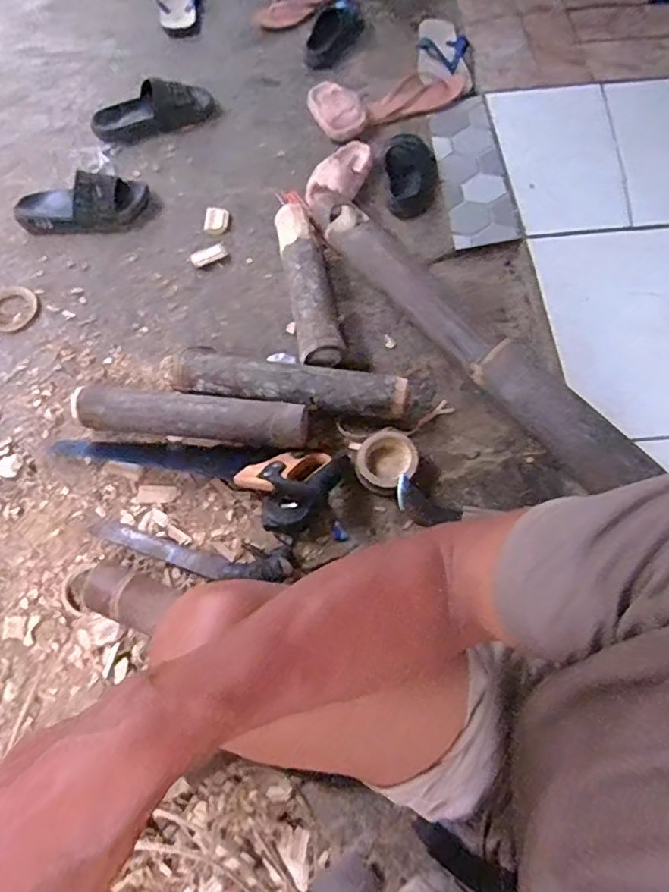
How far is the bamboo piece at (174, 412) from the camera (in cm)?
88.7
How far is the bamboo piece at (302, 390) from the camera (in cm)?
89.2
